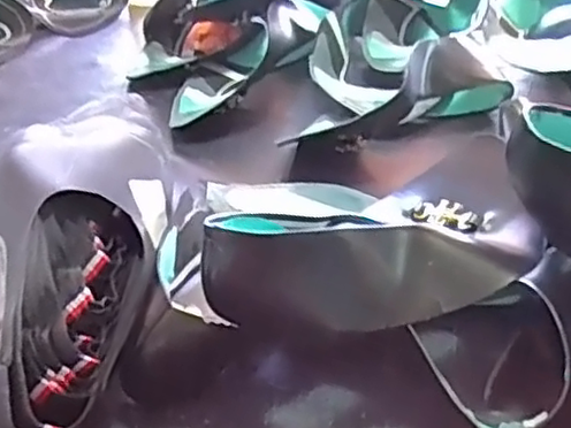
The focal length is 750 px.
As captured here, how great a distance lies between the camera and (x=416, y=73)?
27.48 inches

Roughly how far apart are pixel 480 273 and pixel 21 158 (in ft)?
0.995

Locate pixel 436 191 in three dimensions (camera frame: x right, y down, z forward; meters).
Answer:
(0.115, -0.017, 0.565)

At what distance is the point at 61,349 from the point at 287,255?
0.130m

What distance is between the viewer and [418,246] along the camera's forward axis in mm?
424

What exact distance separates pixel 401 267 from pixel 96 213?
0.695 ft

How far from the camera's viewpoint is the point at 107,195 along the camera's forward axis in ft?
1.649

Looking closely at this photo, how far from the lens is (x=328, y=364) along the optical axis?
0.480 metres

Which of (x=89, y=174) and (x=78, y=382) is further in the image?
(x=89, y=174)

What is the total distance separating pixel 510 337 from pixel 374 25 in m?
0.503

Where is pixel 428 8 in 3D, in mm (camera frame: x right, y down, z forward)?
(177, -253, 913)

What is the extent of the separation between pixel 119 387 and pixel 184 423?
0.159 feet

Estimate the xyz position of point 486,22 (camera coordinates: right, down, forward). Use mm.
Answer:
(223, -213, 819)

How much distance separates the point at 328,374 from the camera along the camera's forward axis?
475 millimetres

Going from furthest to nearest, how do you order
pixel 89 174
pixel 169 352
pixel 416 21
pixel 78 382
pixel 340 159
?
1. pixel 416 21
2. pixel 340 159
3. pixel 89 174
4. pixel 169 352
5. pixel 78 382

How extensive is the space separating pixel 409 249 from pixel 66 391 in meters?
0.199

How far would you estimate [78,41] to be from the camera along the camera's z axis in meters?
1.050

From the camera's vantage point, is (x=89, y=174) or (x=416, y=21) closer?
(x=89, y=174)

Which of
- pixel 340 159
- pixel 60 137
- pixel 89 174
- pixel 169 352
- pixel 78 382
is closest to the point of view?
pixel 78 382

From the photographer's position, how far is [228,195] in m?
0.606

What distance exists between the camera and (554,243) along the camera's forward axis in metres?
0.462

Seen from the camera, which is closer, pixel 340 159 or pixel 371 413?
pixel 371 413

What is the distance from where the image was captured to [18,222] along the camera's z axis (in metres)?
0.467
